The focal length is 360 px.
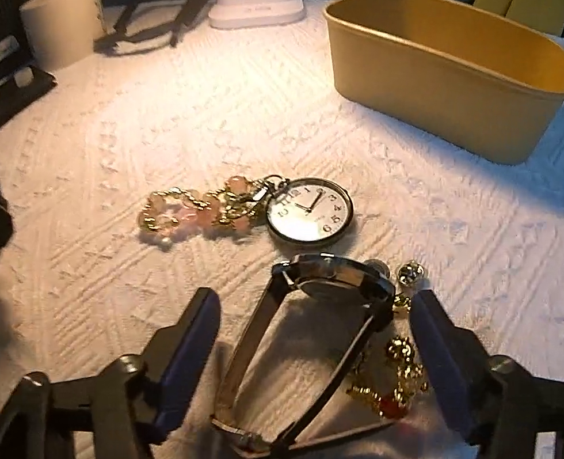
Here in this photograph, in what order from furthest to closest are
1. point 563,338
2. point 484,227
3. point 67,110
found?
point 67,110
point 484,227
point 563,338

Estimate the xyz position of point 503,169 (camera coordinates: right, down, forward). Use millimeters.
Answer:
(129, -33, 174)

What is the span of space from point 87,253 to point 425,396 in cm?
16.5

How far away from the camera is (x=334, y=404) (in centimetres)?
11.4

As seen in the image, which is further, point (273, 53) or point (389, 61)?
point (273, 53)

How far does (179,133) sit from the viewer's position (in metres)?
0.213

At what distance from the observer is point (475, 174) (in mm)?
174

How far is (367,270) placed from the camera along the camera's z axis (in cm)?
11.2

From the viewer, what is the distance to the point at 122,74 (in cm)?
27.5

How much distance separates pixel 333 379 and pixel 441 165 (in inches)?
5.30

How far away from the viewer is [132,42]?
0.963 ft

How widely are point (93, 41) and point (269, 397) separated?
388 millimetres

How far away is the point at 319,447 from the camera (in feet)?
0.307

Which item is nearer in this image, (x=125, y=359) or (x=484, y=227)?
(x=125, y=359)

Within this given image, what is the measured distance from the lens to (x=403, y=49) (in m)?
0.161

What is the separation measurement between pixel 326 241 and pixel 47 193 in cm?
17.5

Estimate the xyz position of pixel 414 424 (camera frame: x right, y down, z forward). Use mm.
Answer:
(45, 70, 105)

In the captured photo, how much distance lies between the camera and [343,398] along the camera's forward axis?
0.115m

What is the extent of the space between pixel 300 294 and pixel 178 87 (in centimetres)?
19.5

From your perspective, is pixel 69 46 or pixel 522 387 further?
pixel 69 46

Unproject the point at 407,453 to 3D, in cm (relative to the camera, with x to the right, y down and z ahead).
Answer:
(4.1, 7.9, 9.9)

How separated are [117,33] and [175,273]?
335mm

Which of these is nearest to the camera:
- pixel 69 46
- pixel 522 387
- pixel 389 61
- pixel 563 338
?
pixel 522 387
